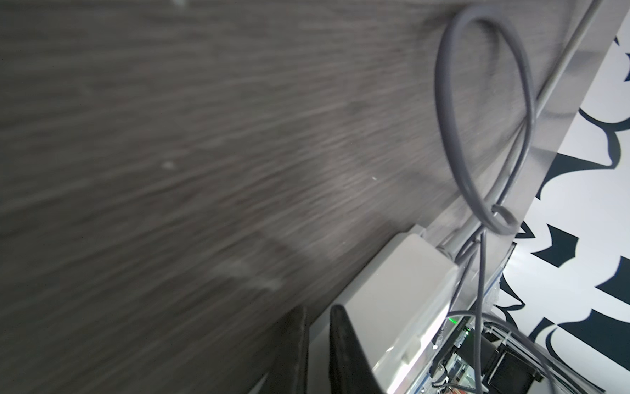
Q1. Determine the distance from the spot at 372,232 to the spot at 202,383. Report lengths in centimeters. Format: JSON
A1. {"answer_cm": 7.5}

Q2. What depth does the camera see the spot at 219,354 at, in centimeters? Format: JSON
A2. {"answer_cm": 7.2}

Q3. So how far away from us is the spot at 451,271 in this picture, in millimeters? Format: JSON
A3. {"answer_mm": 105}

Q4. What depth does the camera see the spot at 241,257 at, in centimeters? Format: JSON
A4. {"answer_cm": 6.2}

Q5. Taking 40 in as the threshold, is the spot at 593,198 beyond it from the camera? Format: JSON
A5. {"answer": false}

